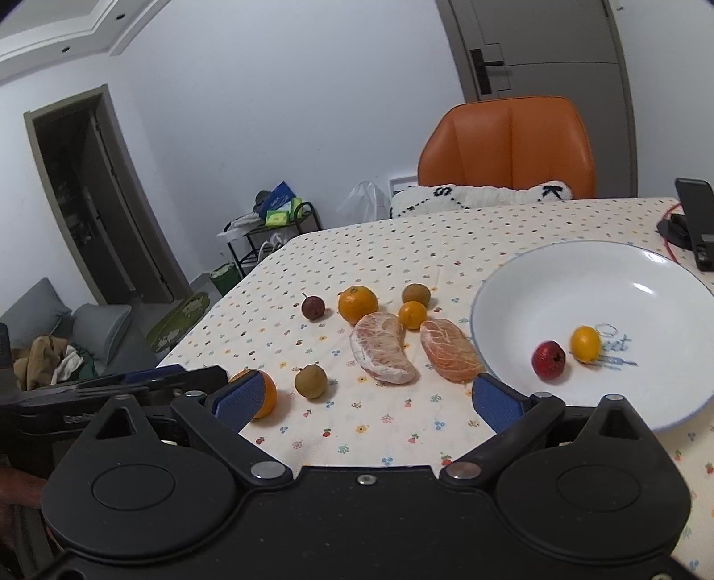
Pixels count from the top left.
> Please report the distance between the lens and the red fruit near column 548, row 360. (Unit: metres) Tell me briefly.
Approximately 0.190 m.
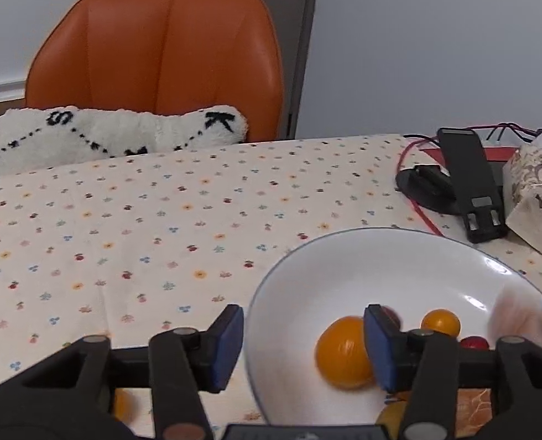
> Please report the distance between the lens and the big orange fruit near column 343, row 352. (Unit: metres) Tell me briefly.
Approximately 0.197 m.
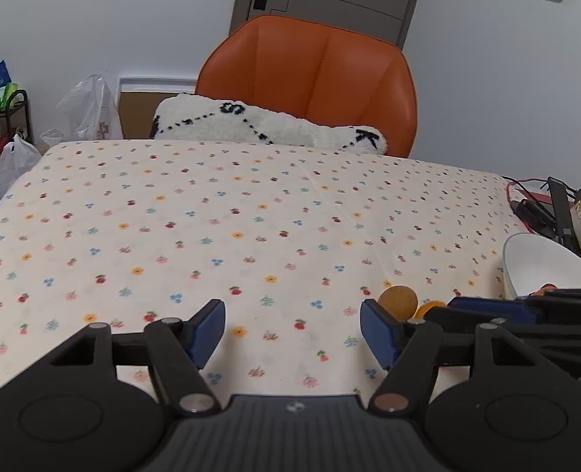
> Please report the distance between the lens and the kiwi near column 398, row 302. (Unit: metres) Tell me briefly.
Approximately 0.201 m.
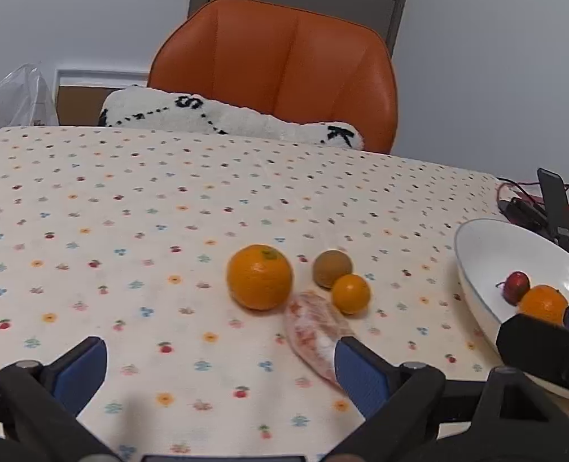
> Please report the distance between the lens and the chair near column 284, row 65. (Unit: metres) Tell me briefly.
Approximately 0.801 m.
